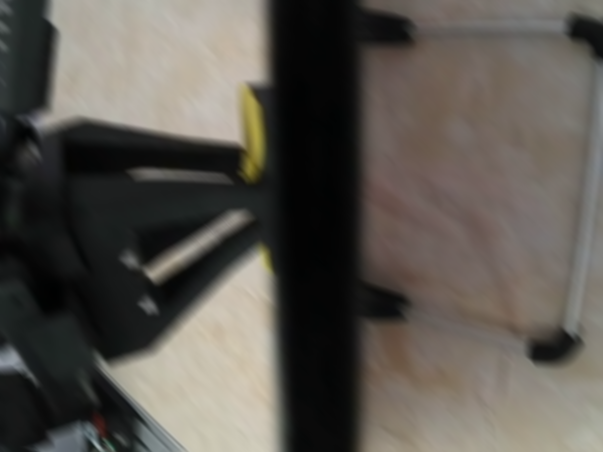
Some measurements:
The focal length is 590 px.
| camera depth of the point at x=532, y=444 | 11.0 inches |
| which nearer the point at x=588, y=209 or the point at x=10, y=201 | the point at x=10, y=201 |
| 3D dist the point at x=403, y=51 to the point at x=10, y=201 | 8.5 inches |
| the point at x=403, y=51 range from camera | 12.1 inches |
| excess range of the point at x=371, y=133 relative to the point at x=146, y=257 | 4.0 inches |
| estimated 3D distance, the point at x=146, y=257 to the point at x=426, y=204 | 6.0 inches |
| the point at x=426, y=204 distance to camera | 12.2 inches |
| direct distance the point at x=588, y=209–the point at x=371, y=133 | 5.1 inches |
